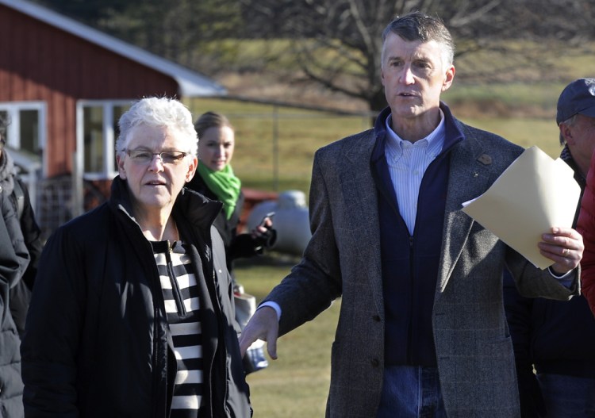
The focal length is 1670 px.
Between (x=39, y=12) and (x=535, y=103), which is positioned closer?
(x=39, y=12)

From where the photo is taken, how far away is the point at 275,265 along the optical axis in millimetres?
28799

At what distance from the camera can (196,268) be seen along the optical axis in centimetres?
533

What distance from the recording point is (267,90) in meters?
74.5

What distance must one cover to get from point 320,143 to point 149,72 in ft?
78.4

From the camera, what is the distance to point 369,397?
555cm

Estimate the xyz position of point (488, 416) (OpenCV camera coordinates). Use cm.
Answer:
(62, 68, 544)

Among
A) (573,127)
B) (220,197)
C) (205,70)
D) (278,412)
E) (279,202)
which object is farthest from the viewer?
(205,70)

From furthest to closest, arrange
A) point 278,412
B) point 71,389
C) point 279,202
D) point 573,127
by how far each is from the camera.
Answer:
point 279,202
point 278,412
point 573,127
point 71,389

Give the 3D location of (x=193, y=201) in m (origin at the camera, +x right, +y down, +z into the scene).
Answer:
(-0.34, -0.03, 5.48)

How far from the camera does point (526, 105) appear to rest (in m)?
70.9

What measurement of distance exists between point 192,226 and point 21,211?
369cm

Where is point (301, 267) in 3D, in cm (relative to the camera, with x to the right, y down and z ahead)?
(1, 21, 604)

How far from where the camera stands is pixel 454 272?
17.8 ft

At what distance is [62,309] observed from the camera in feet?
16.1

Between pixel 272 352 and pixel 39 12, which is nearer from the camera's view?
pixel 272 352

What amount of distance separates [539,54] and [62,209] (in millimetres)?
20663

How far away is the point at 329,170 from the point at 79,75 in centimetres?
2833

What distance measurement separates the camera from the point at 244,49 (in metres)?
61.7

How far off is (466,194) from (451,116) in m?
0.41

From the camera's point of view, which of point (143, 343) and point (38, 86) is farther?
point (38, 86)

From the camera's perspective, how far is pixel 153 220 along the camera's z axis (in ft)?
17.6

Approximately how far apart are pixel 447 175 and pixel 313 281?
713mm
